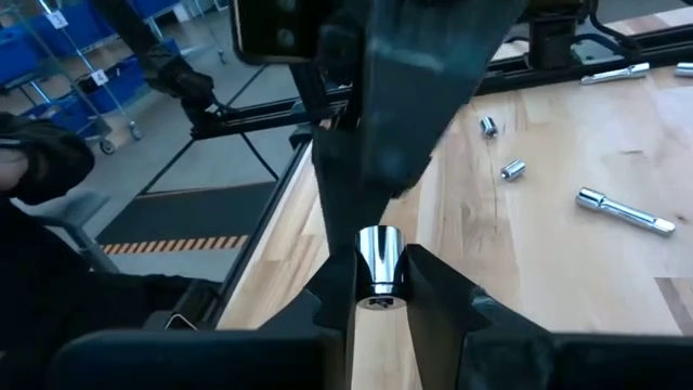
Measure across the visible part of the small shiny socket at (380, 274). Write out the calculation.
Physical span ≈ 2.4 cm
Edge pixels: (380, 225), (381, 310)
Span in pixels = √((381 − 380)² + (310 − 225)²) = 85 px
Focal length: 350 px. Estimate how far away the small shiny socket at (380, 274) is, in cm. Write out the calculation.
Distance from the camera = focal length × physical span ÷ span in pixels = 350 × 2.4 ÷ 85 = 9.9 cm
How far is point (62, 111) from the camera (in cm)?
271.8
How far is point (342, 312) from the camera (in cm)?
6.5
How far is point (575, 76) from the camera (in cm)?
47.5
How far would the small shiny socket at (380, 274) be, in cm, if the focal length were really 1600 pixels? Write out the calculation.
Distance from the camera = focal length × physical span ÷ span in pixels = 1600 × 2.4 ÷ 85 = 45.2 cm
